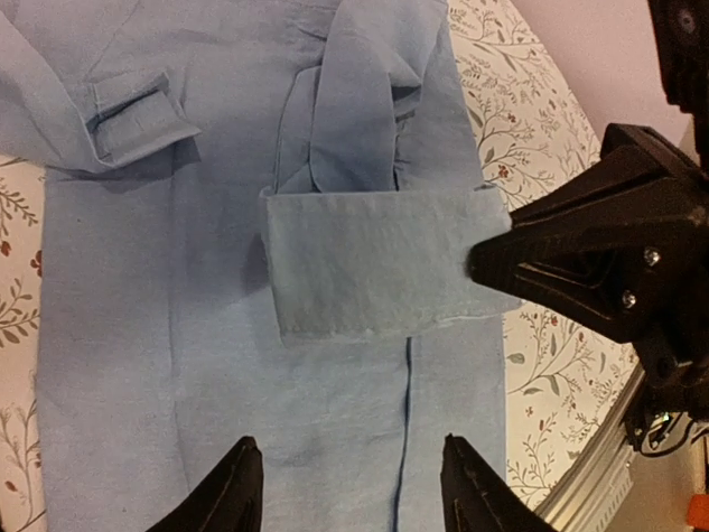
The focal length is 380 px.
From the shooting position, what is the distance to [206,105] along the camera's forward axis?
24.7 centimetres

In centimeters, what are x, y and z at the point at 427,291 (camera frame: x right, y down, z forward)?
(2.5, 0.9, 12.9)

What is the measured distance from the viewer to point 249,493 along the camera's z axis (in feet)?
0.262

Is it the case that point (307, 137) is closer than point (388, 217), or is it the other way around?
point (388, 217)

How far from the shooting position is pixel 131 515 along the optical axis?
0.564 feet

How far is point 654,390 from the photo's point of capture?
0.416 m

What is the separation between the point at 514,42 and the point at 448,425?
53.1 cm

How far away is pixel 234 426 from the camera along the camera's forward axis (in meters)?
0.215

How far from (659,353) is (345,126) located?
23.9 cm

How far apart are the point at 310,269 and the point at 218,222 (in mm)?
129

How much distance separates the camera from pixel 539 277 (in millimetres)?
123

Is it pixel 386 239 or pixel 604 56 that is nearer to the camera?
pixel 386 239

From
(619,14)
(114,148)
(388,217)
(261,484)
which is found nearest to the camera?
(261,484)

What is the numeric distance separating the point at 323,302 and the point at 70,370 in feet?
0.558

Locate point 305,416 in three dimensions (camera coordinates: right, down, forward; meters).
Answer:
(-0.032, 0.098, 0.234)

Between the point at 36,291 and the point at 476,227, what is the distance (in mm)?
244

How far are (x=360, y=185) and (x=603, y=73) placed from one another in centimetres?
53.6

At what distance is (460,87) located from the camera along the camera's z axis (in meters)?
0.380

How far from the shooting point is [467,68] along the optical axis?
0.397 meters

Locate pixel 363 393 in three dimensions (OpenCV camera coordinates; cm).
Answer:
(0.6, 8.8, 25.5)

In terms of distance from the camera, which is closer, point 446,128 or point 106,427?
point 106,427

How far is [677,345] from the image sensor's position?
0.340 ft

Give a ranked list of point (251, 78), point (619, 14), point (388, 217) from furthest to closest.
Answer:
point (619, 14) > point (251, 78) > point (388, 217)
